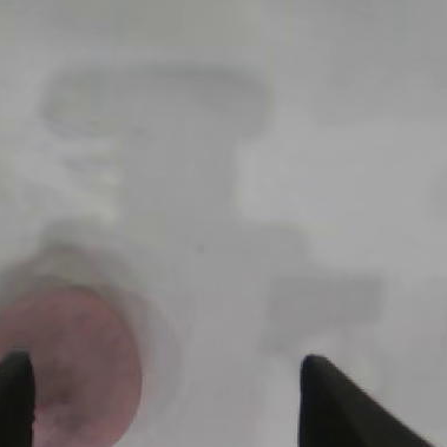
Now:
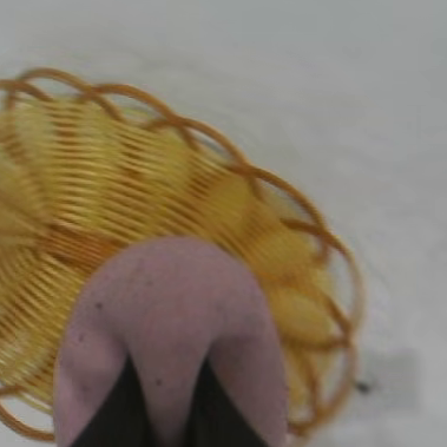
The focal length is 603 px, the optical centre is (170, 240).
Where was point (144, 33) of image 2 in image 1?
out of view
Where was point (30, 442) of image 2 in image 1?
out of view
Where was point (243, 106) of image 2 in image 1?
out of view
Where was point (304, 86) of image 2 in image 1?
out of view
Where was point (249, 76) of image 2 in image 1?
out of view
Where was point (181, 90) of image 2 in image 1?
out of view
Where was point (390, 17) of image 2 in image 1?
out of view
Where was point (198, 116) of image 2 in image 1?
out of view
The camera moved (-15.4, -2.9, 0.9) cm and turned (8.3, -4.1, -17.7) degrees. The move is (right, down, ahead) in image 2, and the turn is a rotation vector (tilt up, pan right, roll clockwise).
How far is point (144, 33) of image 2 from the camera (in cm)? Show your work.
Same point in image 1: out of view, so can't triangulate
Depth: about 24.8 cm
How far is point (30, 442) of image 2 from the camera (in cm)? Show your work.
Same point in image 1: out of view, so can't triangulate
Depth: about 24.6 cm
